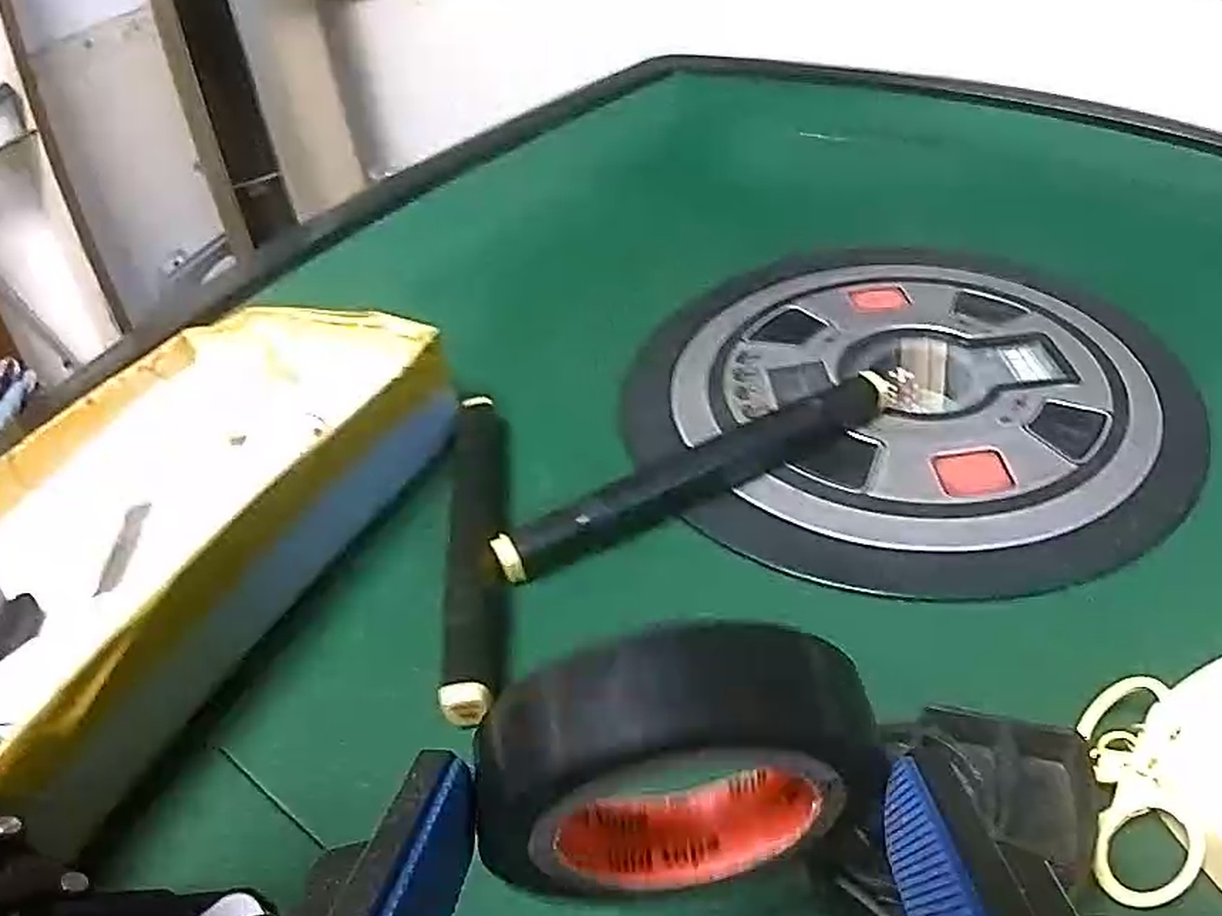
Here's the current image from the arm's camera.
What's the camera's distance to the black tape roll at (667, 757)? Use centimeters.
10.4 cm or so.

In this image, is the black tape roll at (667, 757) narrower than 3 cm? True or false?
False.

